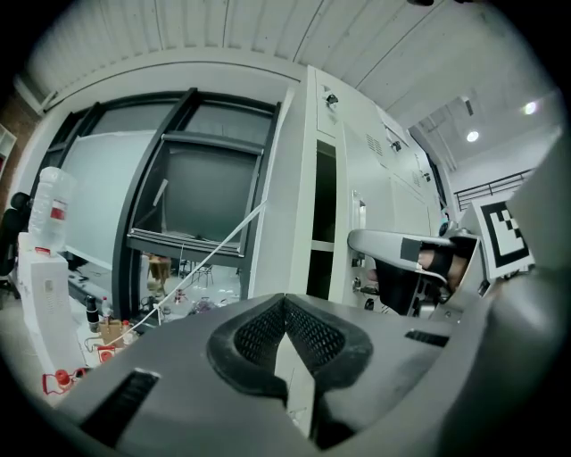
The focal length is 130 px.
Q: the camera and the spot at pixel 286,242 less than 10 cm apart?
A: No
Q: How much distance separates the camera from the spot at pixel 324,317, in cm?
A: 7.0 cm
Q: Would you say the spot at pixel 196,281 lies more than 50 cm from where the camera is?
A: Yes
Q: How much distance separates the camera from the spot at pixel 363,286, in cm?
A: 16.1 cm
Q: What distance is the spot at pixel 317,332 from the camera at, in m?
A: 0.069 m
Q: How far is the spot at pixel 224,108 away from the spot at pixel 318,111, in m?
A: 1.463 m
